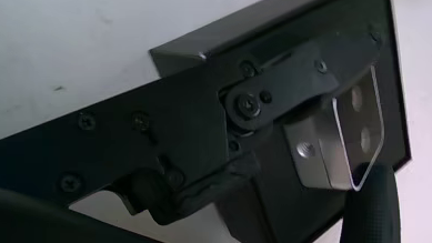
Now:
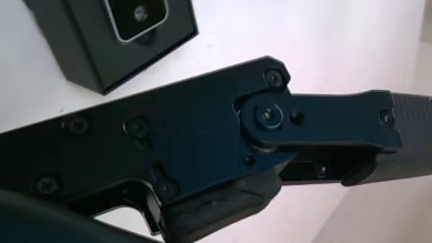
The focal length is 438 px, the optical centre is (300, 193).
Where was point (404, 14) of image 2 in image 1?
out of view
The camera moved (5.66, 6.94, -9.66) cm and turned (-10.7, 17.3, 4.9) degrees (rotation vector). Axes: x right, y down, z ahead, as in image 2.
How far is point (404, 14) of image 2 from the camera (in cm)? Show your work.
In image 1: out of view, so can't triangulate
Depth: about 81.5 cm
